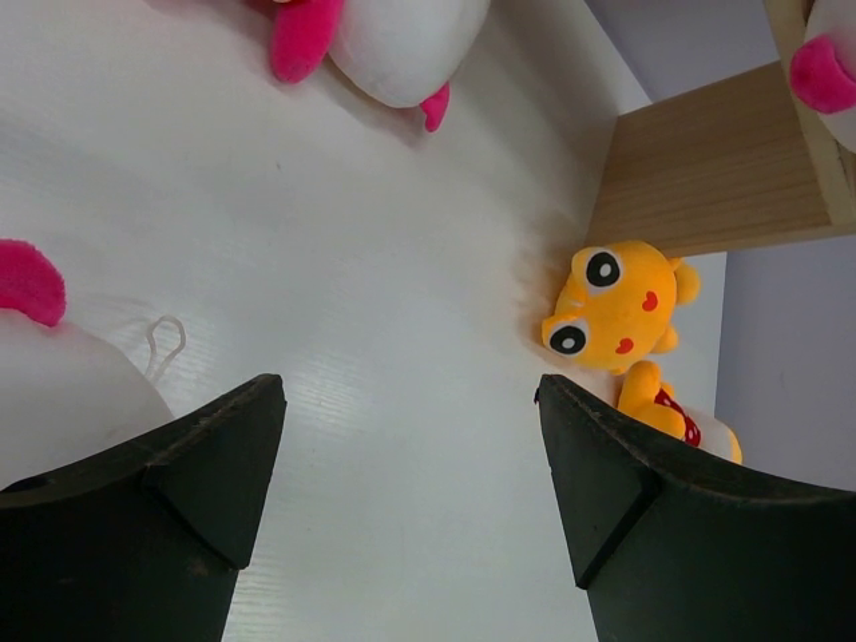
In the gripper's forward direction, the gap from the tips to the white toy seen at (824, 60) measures 0.162 m.
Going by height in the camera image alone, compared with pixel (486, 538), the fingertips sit higher.
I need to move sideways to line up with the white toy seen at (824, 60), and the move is 0.186 m to the right.
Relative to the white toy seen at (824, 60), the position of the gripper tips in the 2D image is lower.
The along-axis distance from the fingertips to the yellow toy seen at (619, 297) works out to 0.194 m.
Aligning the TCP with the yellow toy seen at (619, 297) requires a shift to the right.
